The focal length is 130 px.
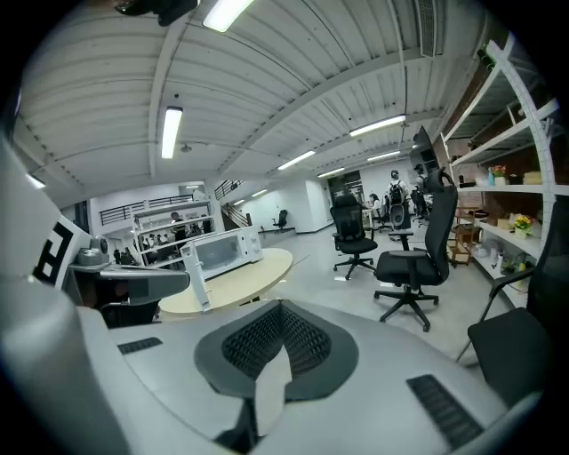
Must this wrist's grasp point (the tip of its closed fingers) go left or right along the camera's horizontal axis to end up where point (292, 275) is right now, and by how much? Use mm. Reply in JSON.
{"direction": "right", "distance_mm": 203}

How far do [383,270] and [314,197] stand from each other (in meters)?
4.929

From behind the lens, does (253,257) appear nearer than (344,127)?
Yes

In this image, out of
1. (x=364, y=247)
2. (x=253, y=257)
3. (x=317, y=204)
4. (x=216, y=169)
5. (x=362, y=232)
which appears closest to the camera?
(x=253, y=257)

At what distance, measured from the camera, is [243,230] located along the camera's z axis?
2.975ft

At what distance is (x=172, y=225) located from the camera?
8.383 ft

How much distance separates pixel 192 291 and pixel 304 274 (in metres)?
1.908

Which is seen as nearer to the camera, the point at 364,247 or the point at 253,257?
the point at 253,257

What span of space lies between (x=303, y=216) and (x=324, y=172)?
2.078 meters

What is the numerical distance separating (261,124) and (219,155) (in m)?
1.368

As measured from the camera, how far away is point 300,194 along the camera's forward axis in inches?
211.40

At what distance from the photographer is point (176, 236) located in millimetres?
3140

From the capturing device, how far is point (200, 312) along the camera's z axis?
1.390 ft

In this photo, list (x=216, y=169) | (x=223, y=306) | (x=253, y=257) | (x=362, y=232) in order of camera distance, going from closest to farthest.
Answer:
(x=223, y=306), (x=253, y=257), (x=362, y=232), (x=216, y=169)

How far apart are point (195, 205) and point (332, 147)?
4.119 m

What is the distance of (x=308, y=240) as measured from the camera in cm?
453.1

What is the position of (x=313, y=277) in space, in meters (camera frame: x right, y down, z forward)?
(0.507, 0.718, 2.067)

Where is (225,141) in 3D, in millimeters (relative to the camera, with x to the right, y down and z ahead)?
(-1235, -2006, 2490)

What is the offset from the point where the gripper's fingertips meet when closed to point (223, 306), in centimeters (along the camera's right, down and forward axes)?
(-22.2, 23.6, 36.3)

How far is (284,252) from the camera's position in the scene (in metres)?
1.028

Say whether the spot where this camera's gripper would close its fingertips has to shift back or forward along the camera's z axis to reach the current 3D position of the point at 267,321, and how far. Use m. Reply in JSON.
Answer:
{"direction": "back", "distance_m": 0.020}

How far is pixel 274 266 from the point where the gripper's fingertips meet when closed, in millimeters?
700

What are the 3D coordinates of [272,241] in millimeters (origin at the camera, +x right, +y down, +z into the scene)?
(-359, 321, 5175)

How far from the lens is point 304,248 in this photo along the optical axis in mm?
3737

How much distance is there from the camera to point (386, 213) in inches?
131.72

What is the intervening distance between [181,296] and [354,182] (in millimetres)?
6235

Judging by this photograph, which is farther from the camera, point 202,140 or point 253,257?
point 202,140
